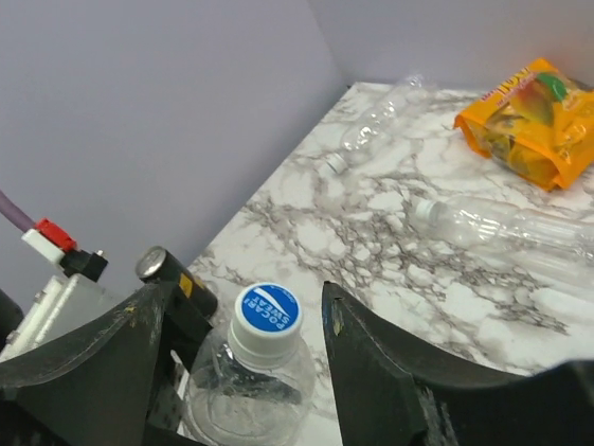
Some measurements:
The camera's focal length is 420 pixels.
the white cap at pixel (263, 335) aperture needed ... 26 millimetres
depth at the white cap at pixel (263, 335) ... 165 millimetres
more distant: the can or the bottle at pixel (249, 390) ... the can
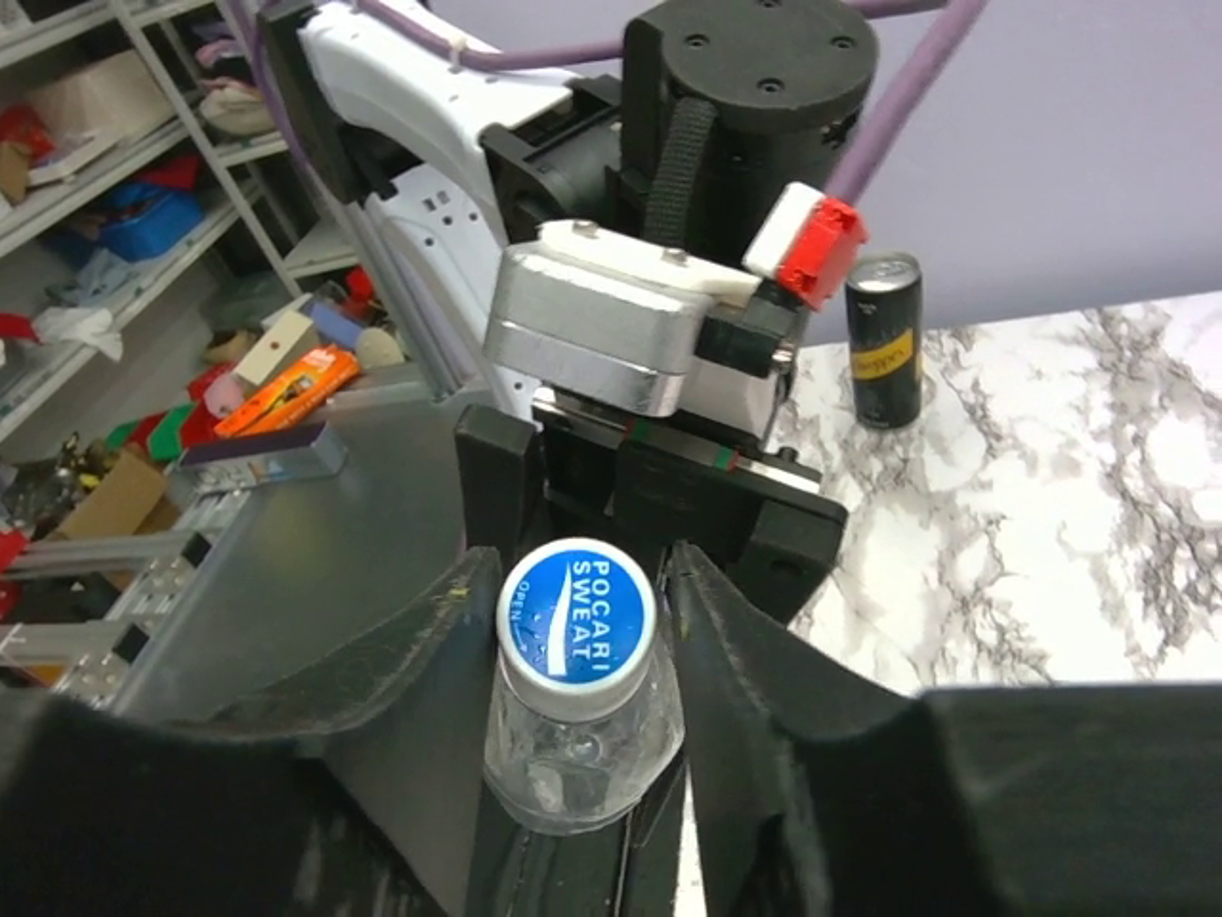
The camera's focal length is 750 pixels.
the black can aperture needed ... 51 millimetres
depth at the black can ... 552 millimetres
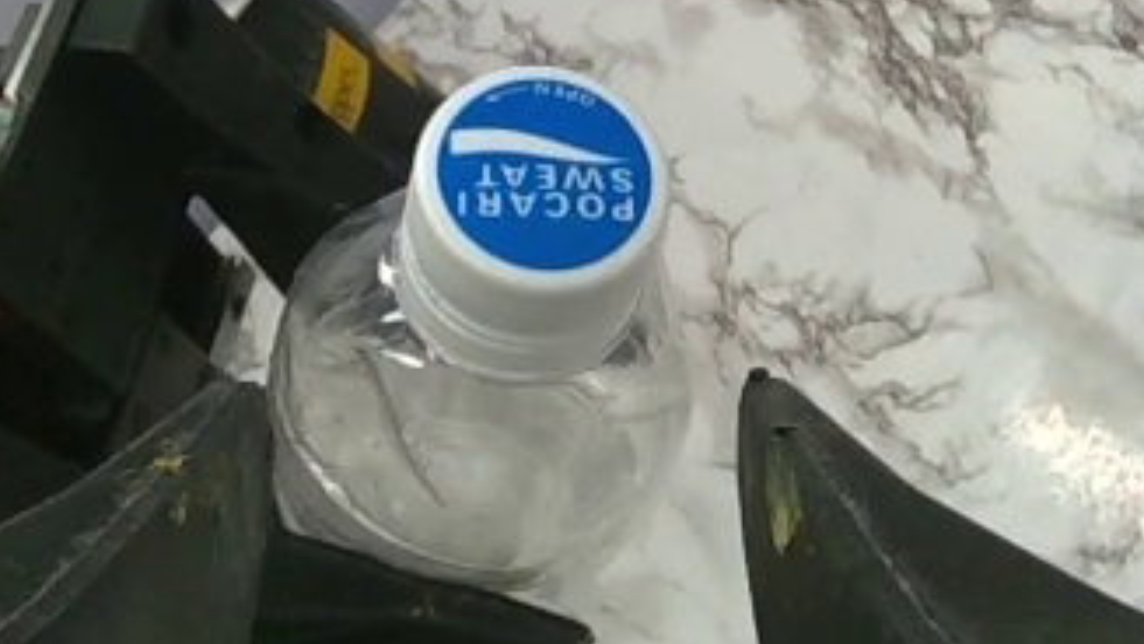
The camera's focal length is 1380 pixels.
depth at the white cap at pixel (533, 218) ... 153 millimetres
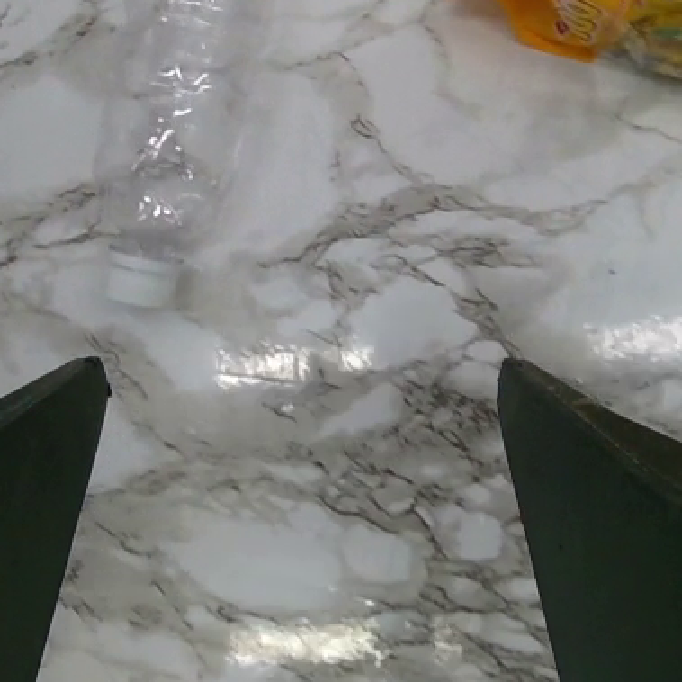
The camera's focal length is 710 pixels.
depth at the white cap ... 299 millimetres
